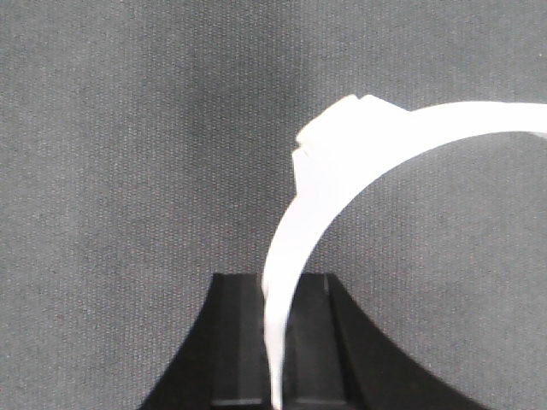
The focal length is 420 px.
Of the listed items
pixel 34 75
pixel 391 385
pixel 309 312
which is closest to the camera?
pixel 391 385

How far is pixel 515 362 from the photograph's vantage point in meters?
0.210

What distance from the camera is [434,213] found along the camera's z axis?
228 millimetres

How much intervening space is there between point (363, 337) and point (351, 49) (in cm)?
17.1

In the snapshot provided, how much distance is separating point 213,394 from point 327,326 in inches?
1.23

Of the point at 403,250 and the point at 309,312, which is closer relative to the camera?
the point at 309,312

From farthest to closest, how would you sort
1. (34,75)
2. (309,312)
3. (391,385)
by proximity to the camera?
(34,75) > (309,312) > (391,385)

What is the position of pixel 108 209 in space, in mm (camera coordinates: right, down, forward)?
(-85, 9, 219)

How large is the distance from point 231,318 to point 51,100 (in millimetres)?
169

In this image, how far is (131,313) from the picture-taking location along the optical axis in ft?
0.723

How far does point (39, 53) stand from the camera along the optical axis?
21.2 cm

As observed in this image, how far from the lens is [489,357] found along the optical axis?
216 millimetres

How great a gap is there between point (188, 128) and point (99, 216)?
64mm

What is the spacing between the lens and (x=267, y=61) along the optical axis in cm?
21.9

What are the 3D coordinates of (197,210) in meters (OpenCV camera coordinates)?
(-0.040, 0.010, 0.221)

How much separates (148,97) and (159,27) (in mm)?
35

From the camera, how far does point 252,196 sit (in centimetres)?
21.9

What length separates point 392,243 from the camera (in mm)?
229

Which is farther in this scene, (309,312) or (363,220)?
(363,220)

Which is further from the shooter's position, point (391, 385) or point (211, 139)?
point (211, 139)

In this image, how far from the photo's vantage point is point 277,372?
9.2 centimetres

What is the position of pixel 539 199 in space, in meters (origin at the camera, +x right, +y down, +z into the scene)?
(0.142, 0.004, 0.227)

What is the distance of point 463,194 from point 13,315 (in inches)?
9.44
